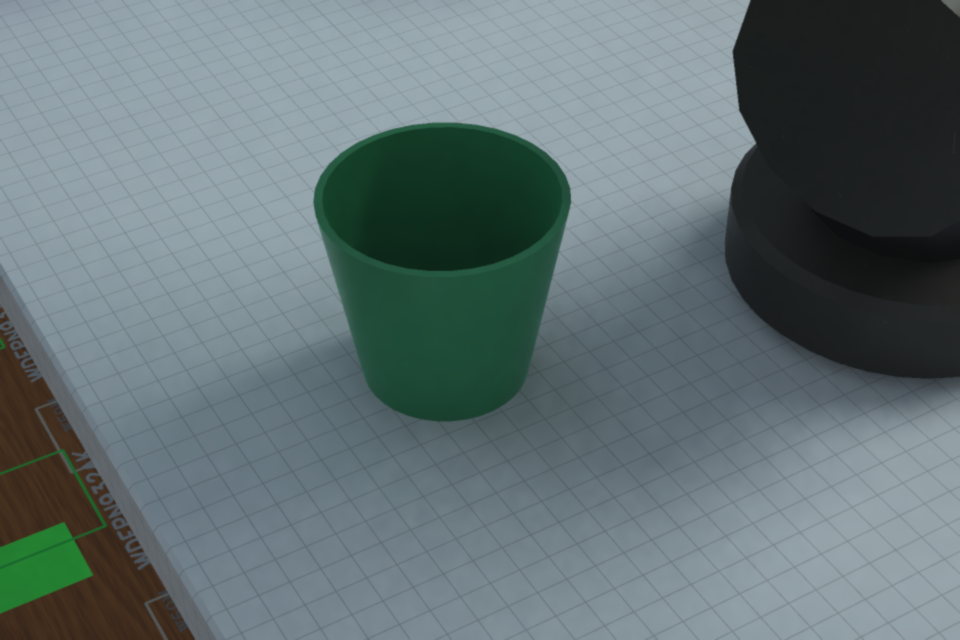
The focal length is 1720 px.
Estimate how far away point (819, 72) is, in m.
0.58
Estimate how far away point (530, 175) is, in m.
0.61
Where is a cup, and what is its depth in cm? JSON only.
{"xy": [443, 224], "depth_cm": 63.8}
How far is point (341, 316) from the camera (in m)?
0.66
